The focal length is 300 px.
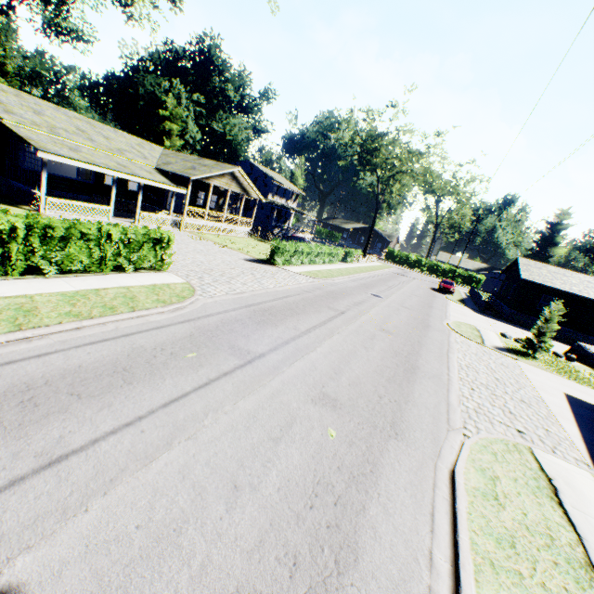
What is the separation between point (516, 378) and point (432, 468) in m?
10.00

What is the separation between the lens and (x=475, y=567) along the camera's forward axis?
4.23 metres

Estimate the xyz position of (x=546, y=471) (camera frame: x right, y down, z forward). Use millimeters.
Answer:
(5831, 4094, 6949)

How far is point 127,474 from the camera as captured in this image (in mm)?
4176

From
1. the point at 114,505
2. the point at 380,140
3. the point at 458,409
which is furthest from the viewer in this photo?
the point at 380,140

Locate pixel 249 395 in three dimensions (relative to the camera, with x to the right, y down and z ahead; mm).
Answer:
(-1069, 2210, 6641)

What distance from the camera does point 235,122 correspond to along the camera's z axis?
171 ft

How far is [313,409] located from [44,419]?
4898 mm

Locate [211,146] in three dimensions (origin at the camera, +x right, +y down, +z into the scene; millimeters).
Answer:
(-17335, -30453, 59969)

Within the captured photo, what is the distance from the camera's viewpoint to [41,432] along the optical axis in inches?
173

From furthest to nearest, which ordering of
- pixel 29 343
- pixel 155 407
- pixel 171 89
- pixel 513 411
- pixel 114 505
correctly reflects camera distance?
pixel 171 89 > pixel 513 411 > pixel 29 343 > pixel 155 407 > pixel 114 505

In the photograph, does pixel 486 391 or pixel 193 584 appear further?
pixel 486 391

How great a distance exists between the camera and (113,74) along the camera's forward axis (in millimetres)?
50031

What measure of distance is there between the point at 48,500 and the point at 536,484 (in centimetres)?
878

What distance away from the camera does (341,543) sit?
13.5 feet

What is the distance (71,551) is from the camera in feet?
10.5

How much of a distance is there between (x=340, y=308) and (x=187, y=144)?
51186 mm

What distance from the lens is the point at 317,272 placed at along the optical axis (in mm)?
24781

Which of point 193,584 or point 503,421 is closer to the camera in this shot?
point 193,584

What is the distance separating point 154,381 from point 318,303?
10.5m

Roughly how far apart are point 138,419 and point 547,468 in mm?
9155

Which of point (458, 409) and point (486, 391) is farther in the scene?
point (486, 391)

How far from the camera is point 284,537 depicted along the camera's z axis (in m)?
3.98
